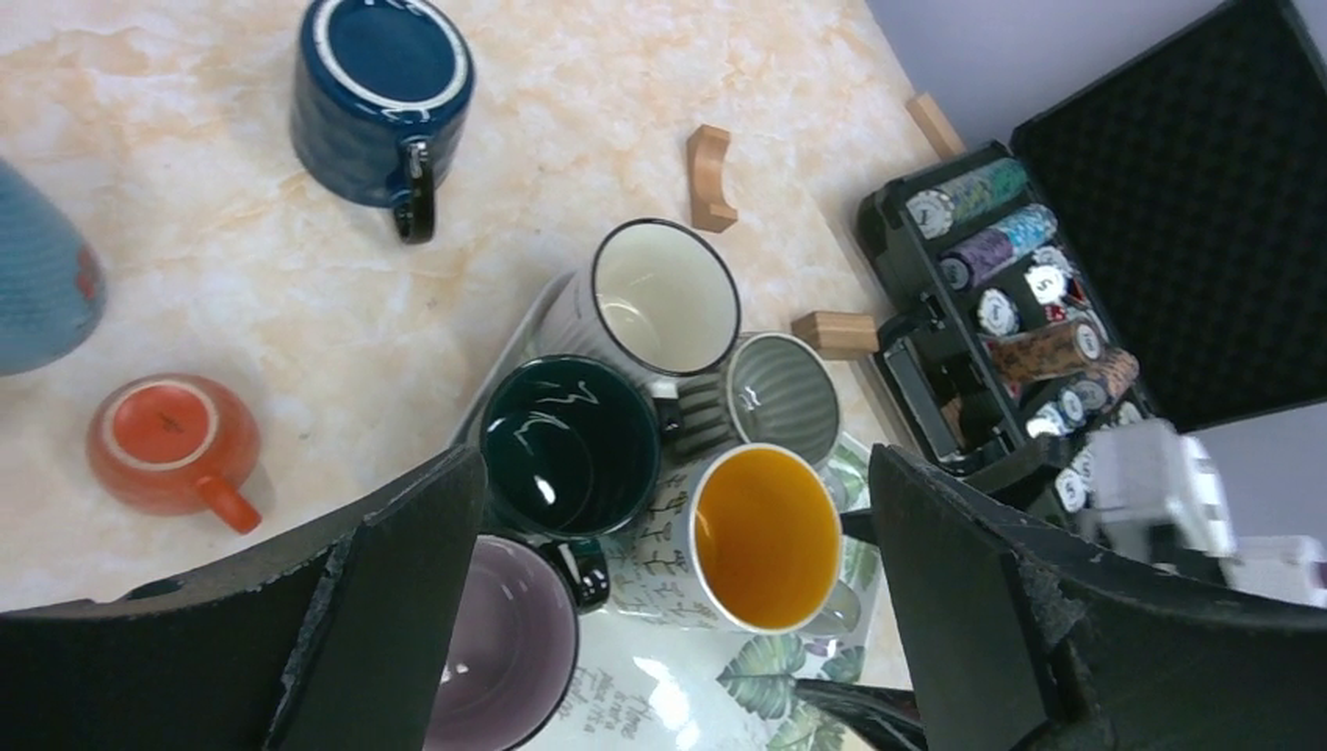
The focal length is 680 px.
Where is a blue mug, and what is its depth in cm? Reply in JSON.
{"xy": [384, 69], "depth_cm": 33.0}
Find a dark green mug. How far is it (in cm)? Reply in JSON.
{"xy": [568, 429], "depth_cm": 37.4}
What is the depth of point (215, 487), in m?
0.29
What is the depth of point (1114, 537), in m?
0.22
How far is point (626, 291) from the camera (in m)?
0.42
